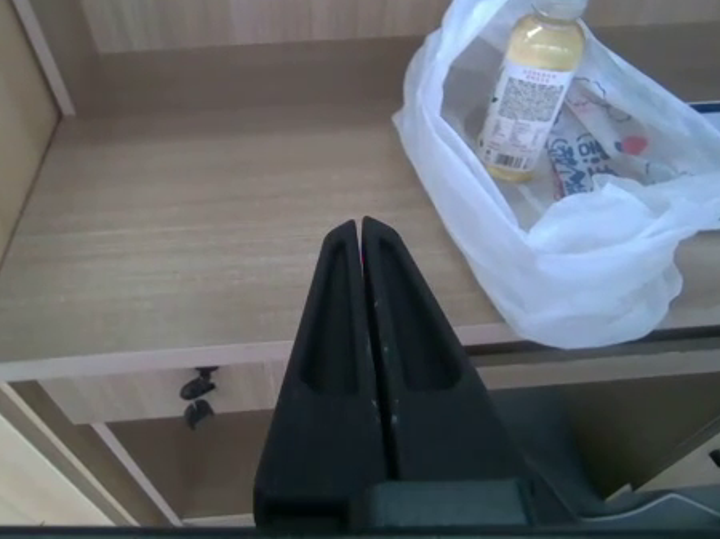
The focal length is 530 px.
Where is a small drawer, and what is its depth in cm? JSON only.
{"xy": [132, 395], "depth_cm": 47.3}
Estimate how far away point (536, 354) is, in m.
0.520
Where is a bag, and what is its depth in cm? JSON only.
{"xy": [568, 237], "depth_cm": 35.8}
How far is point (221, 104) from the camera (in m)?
0.602
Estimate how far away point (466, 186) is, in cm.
38.7
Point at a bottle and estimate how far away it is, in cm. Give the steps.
Pixel: (548, 37)
Edge pixels: (502, 67), (567, 88)
Apparent size = sqrt((567 - 502)^2 + (88 - 67)^2) = 68 px
Real size: about 5.7 cm
Depth = focal length * real size / apparent size = 530 * 5.7 / 68 = 44.4 cm
